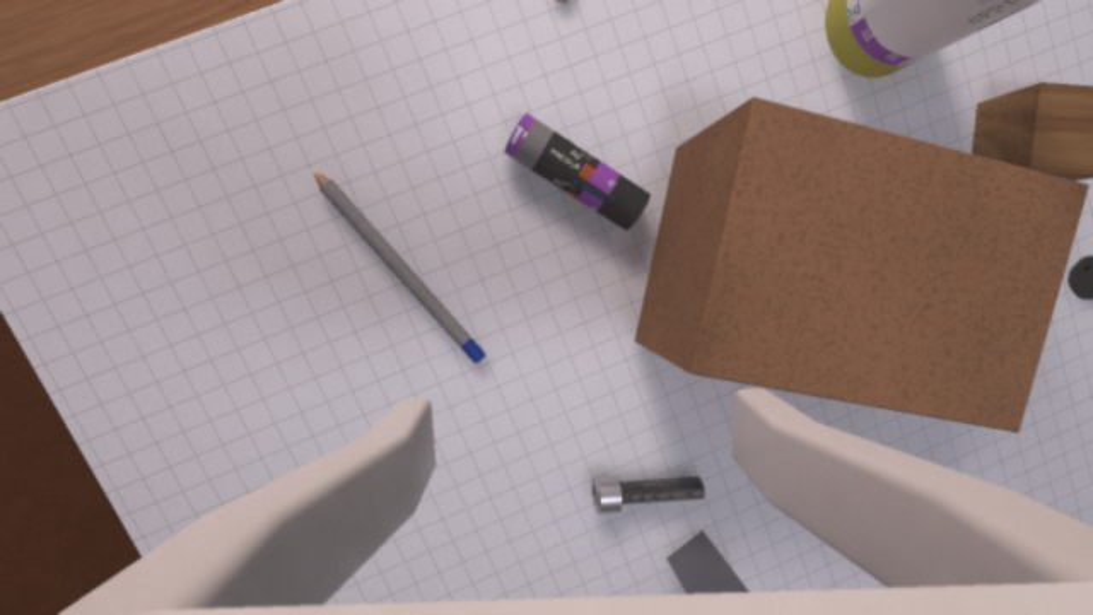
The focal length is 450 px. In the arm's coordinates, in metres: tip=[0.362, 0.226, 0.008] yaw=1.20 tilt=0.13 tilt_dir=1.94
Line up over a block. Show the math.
Block: at (1039, 128)
Where the gripper would land: (545, 355)
Offset right in the picture ≈ 0.240 m
Offset up in the picture ≈ 0.105 m
Picture right, in the arm's axes = (cos(yaw), sin(yaw)) = (cos(1.20), sin(1.20)) = (0.362, 0.932)
Picture up, in the arm's axes = (-sin(yaw), cos(yaw)) = (-0.932, 0.362)
Move = offset right · picture right + offset up · picture up = 0.240 · (0.362, 0.932) + 0.105 · (-0.932, 0.362) = (-0.011, 0.262) m
Goal = tip + move = (0.362, 0.226) + (-0.011, 0.262) = (0.351, 0.488) m
Length of the move = √((-0.011)² + 0.262²) = 0.262 m
Lined up before the move (within 0.02 m)? 0.262 ≥ 0.02, so no
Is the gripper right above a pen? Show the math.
Pen: at (398, 267)
Where the gripper would land: (545, 355)
Offset right in the picture ≈ -0.070 m
Offset up in the picture ≈ 0.048 m
Picture right, in the arm's axes = (cos(yaw), sin(yaw)) = (cos(1.20), sin(1.20)) = (0.362, 0.932)
Picture up, in the arm's axes = (-sin(yaw), cos(yaw)) = (-0.932, 0.362)
Move = offset right · picture right + offset up · picture up = -0.070 · (0.362, 0.932) + 0.048 · (-0.932, 0.362) = (-0.070, -0.048) m
Goal = tip + move = (0.362, 0.226) + (-0.070, -0.048) = (0.292, 0.178) m
Length of the move = √((-0.070)² + (-0.048)²) = 0.085 m
Lined up (within 0.02 m)? 0.085 ≥ 0.02, so no
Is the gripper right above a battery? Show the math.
Battery: at (576, 171)
Where the gripper would land: (545, 355)
Offset right in the picture ≈ 0.015 m
Offset up in the picture ≈ 0.089 m
Picture right, in the arm's axes = (cos(yaw), sin(yaw)) = (cos(1.20), sin(1.20)) = (0.362, 0.932)
Picture up, in the arm's axes = (-sin(yaw), cos(yaw)) = (-0.932, 0.362)
Move = offset right · picture right + offset up · picture up = 0.015 · (0.362, 0.932) + 0.089 · (-0.932, 0.362) = (-0.078, 0.046) m
Goal = tip + move = (0.362, 0.226) + (-0.078, 0.046) = (0.284, 0.272) m
Length of the move = √((-0.078)² + 0.046²) = 0.091 m
Lined up (within 0.02 m)? 0.091 ≥ 0.02, so no
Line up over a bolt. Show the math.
Bolt: at (642, 491)
Where the gripper would land: (545, 355)
Offset right in the picture ≈ 0.046 m
Offset up in the picture ≈ -0.070 m
Picture right, in the arm's axes = (cos(yaw), sin(yaw)) = (cos(1.20), sin(1.20)) = (0.362, 0.932)
Picture up, in the arm's axes = (-sin(yaw), cos(yaw)) = (-0.932, 0.362)
Move = offset right · picture right + offset up · picture up = 0.046 · (0.362, 0.932) + (-0.070) · (-0.932, 0.362) = (0.082, 0.018) m
Goal = tip + move = (0.362, 0.226) + (0.082, 0.018) = (0.444, 0.244) m
Length of the move = √(0.082² + 0.018²) = 0.084 m
Lined up before the move (within 0.02 m)? 0.084 ≥ 0.02, so no
